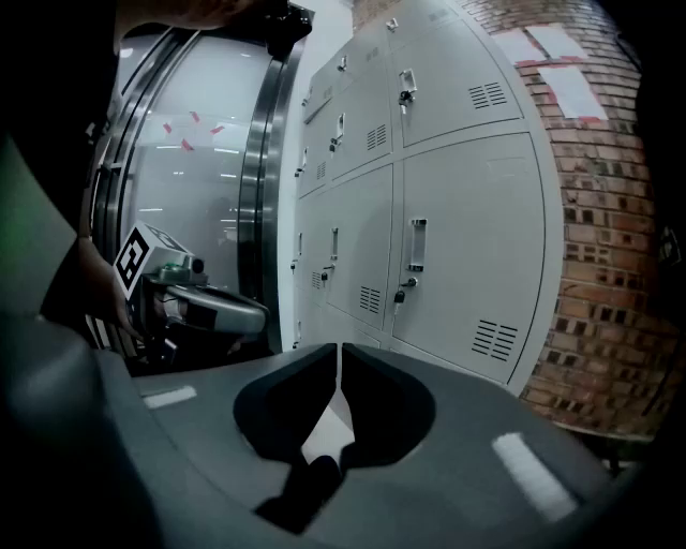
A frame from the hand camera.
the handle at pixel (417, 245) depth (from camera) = 12.5 inches
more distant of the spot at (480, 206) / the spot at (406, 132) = the spot at (406, 132)
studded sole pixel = no studded sole in this image
